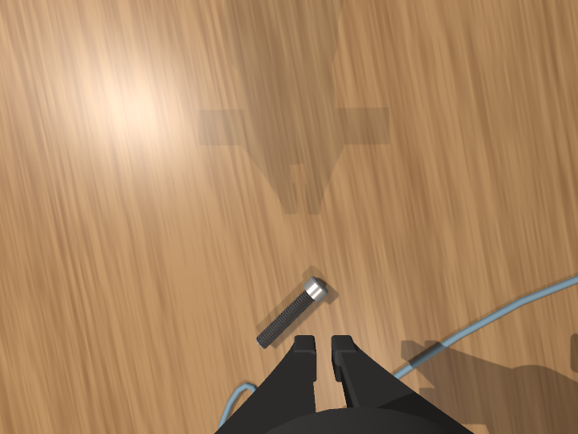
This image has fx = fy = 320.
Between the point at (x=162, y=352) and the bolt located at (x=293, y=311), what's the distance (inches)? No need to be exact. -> Roughly 5 inches.
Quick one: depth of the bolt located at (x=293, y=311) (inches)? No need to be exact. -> About 10 inches from the camera.
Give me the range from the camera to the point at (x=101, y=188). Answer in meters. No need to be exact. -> Around 0.27 meters.
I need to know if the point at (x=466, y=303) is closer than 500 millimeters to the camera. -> yep
